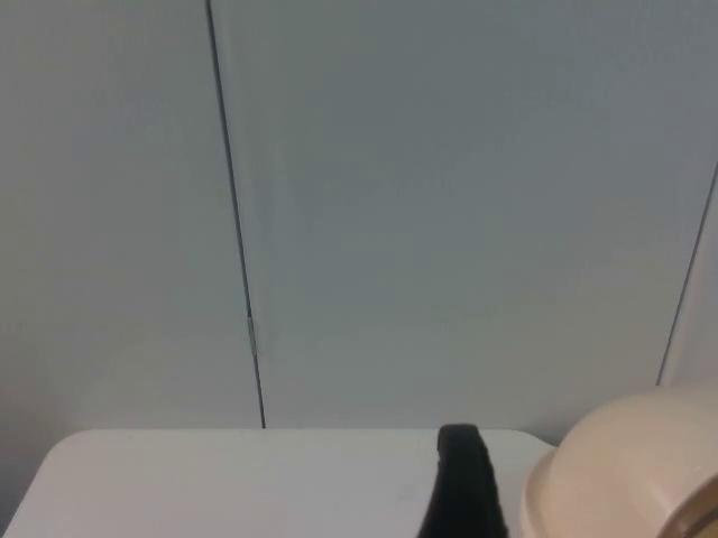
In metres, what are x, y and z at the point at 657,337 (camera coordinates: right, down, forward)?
(0.276, 0.053, 0.651)

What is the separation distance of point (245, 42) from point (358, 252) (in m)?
0.197

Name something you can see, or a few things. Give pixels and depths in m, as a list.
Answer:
- grey wall (449, 202): 0.576 m

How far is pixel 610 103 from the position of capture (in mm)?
529

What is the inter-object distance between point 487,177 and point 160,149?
26.3cm

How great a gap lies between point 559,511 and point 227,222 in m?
0.342

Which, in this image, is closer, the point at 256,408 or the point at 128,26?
the point at 128,26

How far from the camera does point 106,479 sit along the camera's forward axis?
0.669 metres

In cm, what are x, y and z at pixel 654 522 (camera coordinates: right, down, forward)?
(15.0, 12.4, 35.7)

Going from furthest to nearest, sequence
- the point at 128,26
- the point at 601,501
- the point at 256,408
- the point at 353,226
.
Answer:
the point at 256,408 → the point at 353,226 → the point at 128,26 → the point at 601,501

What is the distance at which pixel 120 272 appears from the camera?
0.615 m

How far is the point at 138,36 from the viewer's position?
499 millimetres

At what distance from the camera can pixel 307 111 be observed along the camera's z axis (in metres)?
0.532

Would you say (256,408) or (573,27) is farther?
(256,408)

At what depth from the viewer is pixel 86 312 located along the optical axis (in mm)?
639

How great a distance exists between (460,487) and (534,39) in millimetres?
470

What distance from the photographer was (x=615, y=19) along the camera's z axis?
495 millimetres

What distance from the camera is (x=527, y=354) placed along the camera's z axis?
665mm
